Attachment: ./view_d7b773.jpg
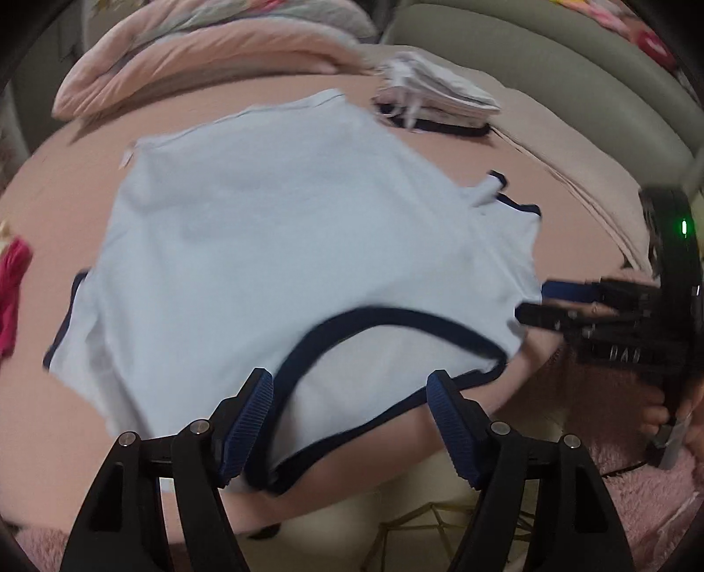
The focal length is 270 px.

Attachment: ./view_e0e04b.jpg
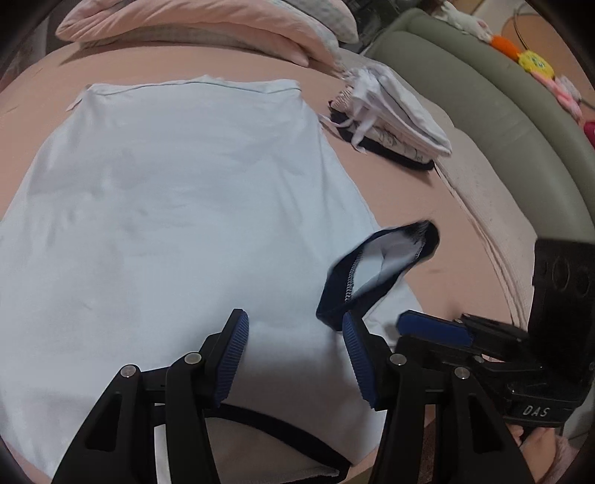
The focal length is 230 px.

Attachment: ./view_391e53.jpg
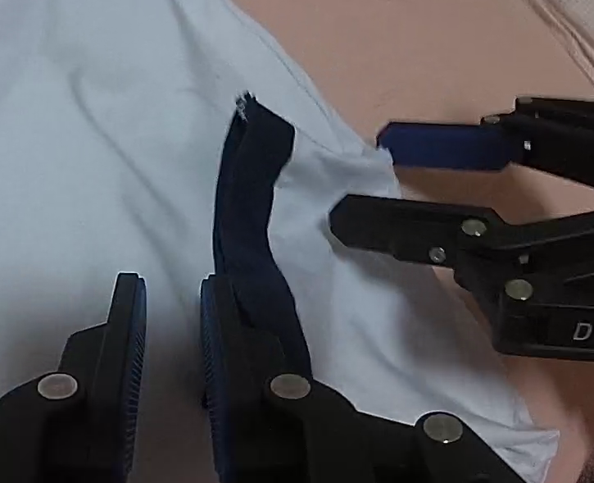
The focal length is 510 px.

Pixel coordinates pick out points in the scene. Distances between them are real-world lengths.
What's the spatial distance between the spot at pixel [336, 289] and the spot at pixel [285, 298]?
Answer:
Approximately 2.3 cm.
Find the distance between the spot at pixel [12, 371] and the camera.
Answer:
Roughly 10.5 cm from the viewpoint.
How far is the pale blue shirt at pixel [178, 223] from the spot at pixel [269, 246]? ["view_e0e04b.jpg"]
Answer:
Approximately 6.7 cm.
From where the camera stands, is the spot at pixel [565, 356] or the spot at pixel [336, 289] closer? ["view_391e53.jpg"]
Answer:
The spot at pixel [565, 356] is the nearer one.
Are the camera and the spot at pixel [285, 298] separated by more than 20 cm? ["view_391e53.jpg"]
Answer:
nope
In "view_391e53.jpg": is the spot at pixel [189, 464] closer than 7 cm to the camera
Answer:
nope
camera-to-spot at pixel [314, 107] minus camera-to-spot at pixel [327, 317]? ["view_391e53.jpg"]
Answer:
Something like 3.2 cm.
